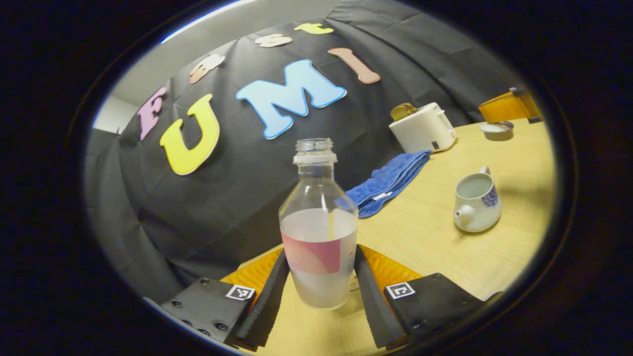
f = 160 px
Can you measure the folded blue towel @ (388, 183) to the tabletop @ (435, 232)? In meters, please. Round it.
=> about 0.27 m
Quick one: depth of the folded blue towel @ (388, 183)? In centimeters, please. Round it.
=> about 45 cm
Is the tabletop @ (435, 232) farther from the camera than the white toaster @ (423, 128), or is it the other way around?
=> the white toaster
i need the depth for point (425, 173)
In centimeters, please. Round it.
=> about 40 cm
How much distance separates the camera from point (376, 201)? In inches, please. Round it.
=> about 16 in
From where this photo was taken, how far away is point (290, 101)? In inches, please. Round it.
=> about 21 in
